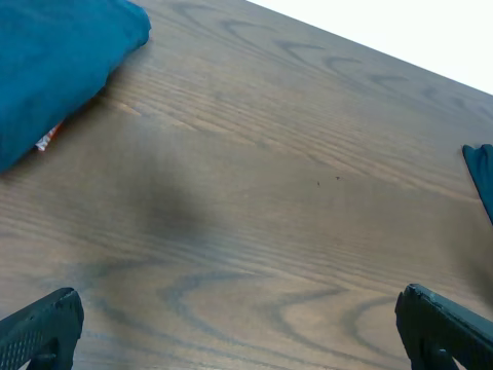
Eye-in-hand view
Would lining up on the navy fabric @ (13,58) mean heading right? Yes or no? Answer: No
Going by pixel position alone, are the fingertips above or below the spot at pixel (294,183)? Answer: Below
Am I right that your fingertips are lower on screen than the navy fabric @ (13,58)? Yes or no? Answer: Yes
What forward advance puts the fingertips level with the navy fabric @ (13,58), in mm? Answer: Around 235 mm
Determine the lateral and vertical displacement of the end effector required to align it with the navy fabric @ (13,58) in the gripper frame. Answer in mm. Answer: 197 mm to the left; 46 mm up
